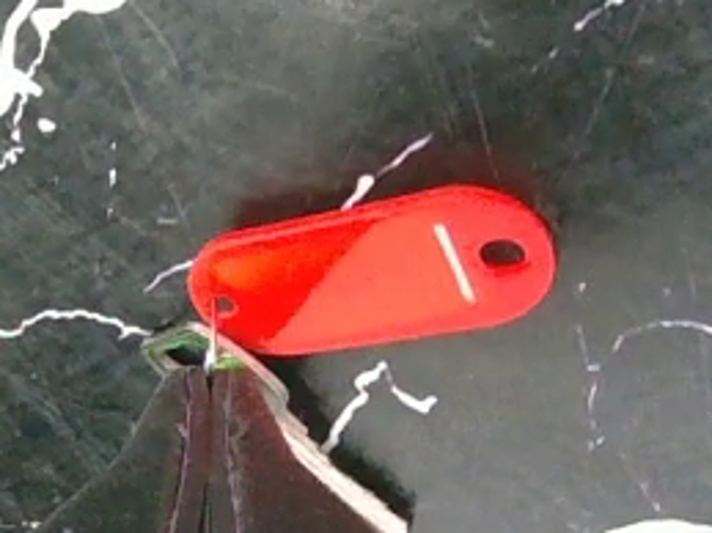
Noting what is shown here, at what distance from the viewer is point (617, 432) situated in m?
0.152

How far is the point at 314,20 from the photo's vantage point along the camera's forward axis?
5.02 inches

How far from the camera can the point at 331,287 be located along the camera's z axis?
0.471ft

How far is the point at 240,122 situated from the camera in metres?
0.139

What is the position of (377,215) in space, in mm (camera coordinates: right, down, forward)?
(2, -6, 137)

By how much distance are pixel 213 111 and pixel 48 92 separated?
0.083 feet

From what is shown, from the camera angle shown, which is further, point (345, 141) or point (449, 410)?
point (449, 410)

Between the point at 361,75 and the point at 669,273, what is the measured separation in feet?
0.144

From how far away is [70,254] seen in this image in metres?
0.164

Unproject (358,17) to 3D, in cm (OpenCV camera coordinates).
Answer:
(0.0, -2.9, 12.6)

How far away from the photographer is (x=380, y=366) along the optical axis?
0.519ft

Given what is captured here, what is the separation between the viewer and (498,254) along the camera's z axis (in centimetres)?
13.7

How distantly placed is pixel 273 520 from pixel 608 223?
0.203 ft

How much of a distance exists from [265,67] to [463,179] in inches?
1.11

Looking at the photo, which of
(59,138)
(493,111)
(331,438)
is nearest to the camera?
(493,111)

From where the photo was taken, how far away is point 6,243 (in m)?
0.167

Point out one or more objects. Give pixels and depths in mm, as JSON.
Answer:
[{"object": "red key", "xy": [377, 270], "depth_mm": 140}]

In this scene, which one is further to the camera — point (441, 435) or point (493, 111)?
point (441, 435)
